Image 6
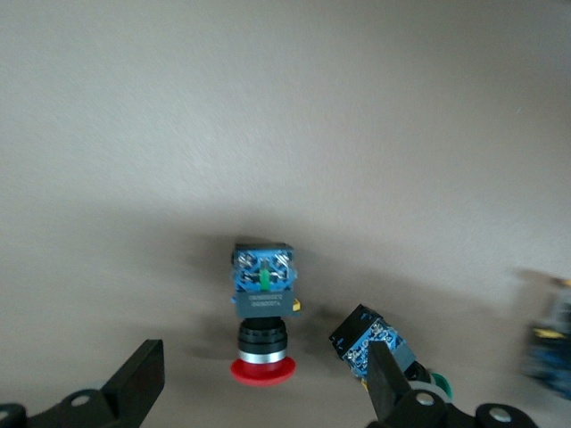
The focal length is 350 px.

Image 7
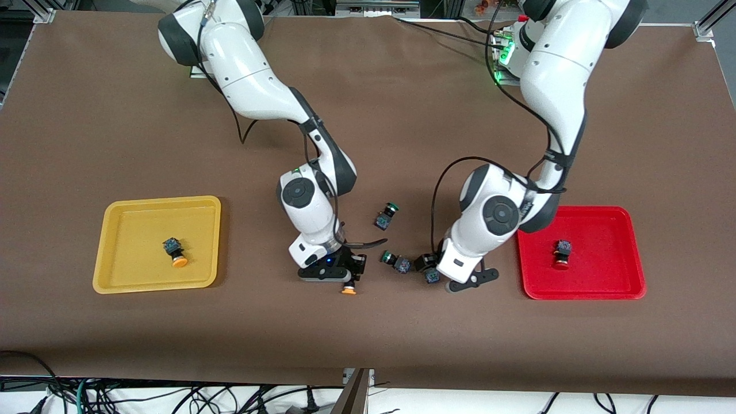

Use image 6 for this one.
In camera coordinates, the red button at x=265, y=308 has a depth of 19.8 cm.
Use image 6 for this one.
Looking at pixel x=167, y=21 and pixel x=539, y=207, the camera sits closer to pixel x=167, y=21.
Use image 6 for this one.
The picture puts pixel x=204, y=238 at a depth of 21.2 cm.
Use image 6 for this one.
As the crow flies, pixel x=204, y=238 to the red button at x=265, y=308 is 5.6 cm.
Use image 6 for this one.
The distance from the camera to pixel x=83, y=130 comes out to 19.4 cm.
